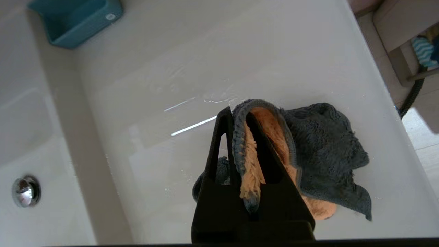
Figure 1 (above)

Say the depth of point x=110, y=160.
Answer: 359 mm
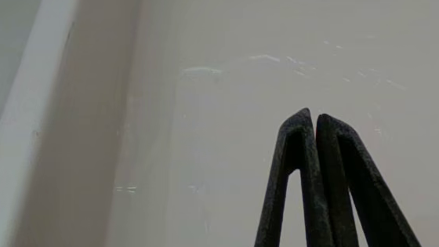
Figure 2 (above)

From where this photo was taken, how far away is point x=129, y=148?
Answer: 241 mm
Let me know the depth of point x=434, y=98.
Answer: 235 mm
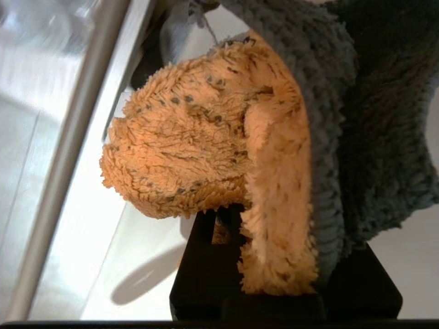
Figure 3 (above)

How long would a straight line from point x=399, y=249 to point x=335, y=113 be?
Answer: 126 mm
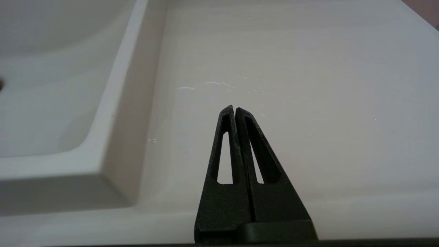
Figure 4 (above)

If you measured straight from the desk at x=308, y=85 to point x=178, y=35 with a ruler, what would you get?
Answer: 201 mm
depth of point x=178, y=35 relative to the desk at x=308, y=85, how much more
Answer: 71 mm
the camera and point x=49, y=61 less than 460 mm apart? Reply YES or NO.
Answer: YES
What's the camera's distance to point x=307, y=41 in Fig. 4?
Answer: 309 mm
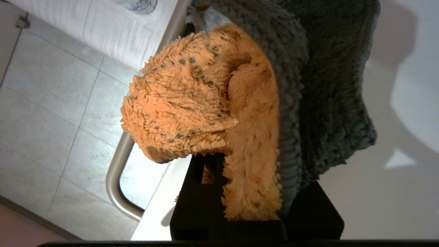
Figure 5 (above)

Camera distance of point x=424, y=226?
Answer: 183 mm
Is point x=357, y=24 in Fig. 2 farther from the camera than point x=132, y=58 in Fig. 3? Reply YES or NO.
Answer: YES
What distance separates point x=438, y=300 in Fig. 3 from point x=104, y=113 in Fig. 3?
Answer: 203 mm
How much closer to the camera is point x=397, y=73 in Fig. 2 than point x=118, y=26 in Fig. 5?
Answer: 251 mm
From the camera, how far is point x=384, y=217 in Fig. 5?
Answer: 185 mm
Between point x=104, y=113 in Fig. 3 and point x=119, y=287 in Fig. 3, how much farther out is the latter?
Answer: 29 mm
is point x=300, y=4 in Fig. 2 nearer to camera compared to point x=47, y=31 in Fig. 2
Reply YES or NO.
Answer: NO
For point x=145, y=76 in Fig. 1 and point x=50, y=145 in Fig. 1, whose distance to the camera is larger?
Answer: point x=50, y=145 in Fig. 1
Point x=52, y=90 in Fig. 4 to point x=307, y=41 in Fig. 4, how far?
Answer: 360 mm
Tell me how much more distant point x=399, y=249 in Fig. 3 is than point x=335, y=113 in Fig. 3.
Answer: 88 mm
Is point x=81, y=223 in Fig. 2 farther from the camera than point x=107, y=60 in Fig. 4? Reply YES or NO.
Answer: NO
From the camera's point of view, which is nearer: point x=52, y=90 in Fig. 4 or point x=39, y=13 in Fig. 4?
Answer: point x=52, y=90 in Fig. 4
